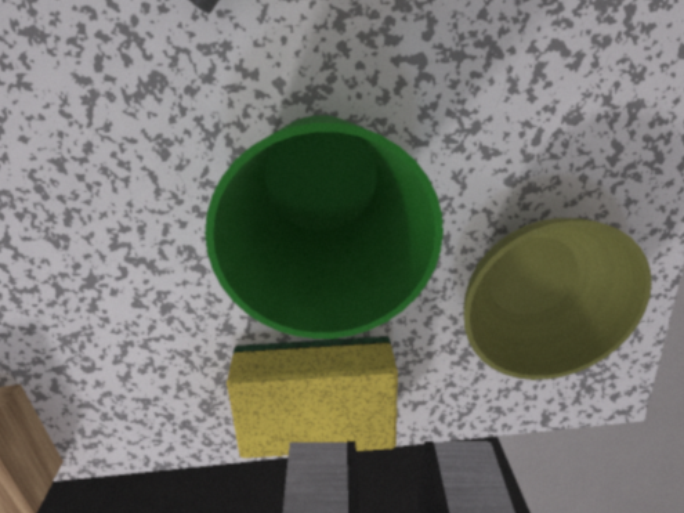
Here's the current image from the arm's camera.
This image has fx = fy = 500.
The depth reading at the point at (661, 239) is 282 mm.
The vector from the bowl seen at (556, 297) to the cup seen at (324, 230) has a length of 141 mm.
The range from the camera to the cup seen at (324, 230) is 263 mm.
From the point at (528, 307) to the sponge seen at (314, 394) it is 132 mm.
